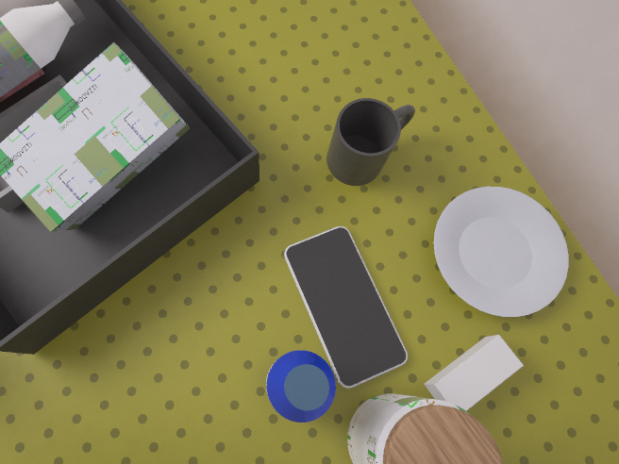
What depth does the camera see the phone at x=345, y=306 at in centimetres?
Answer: ~51.3 centimetres
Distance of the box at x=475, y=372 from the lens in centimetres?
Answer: ~48.1 centimetres
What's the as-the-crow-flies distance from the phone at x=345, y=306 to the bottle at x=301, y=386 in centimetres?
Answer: ~19.1 centimetres
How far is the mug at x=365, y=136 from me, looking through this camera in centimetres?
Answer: ~57.3 centimetres
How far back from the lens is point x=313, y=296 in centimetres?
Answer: ~51.3 centimetres
